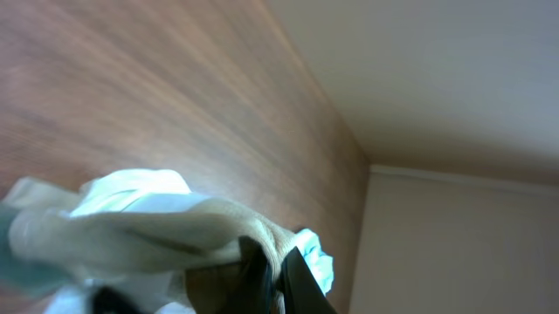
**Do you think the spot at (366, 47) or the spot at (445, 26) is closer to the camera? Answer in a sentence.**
In the comparison between the spot at (366, 47) and the spot at (445, 26), the closer to the camera is the spot at (445, 26).

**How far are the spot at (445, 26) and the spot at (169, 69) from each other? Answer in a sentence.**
The spot at (445, 26) and the spot at (169, 69) are 40.1cm apart.

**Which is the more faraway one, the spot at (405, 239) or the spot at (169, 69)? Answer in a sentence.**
Ranking the spot at (405, 239) and the spot at (169, 69) by depth, the farther comes out as the spot at (405, 239).

